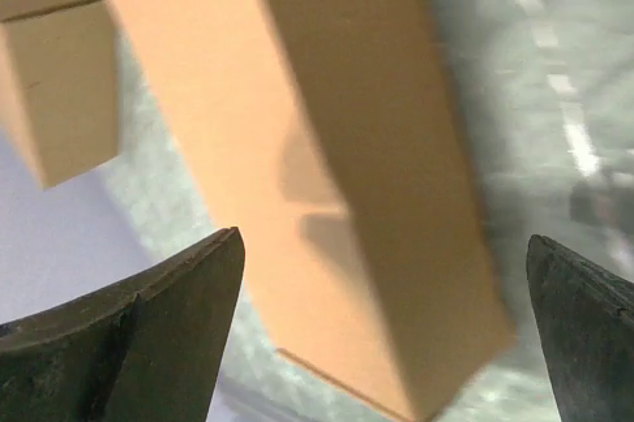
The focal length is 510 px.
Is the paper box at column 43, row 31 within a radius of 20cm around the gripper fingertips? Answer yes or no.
No
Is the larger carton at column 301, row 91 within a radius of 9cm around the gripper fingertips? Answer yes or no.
Yes
